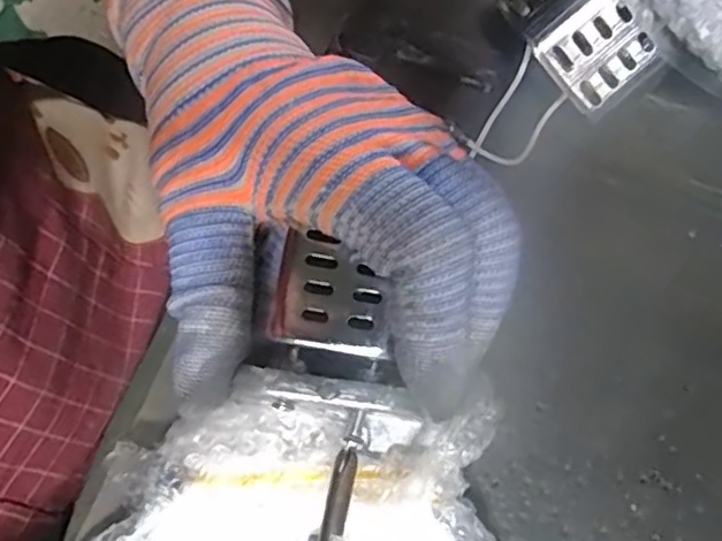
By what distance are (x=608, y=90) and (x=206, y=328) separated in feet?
0.478

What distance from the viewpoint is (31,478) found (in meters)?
0.292

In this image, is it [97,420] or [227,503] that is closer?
[227,503]

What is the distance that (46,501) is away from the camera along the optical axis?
303mm

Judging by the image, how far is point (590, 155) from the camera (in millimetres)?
246

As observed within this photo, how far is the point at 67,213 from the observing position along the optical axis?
30.4 centimetres

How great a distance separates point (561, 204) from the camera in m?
0.236

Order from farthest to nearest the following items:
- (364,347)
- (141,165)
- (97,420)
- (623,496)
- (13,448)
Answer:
(141,165) > (97,420) > (13,448) > (623,496) > (364,347)

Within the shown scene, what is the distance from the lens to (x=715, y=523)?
203mm

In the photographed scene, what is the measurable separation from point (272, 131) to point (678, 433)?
0.515 ft

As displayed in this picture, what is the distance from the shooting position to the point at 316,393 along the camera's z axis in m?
0.173

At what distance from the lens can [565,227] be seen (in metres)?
0.234

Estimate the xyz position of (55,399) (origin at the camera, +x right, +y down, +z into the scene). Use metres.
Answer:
(-0.128, 0.055, 0.288)

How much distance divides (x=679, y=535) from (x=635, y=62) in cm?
14.7

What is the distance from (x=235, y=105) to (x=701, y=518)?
7.24 inches

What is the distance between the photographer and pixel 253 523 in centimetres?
17.9

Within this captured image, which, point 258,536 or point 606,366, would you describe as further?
point 606,366

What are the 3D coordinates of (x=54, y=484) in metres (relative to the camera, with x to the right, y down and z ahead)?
(-0.136, 0.095, 0.304)

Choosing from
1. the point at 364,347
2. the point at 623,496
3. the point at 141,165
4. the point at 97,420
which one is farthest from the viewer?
the point at 141,165

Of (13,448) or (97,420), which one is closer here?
(13,448)

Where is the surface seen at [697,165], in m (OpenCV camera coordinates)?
(0.126, -0.040, 0.249)

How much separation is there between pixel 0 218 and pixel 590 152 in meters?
0.226

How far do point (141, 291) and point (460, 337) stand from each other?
0.744 feet
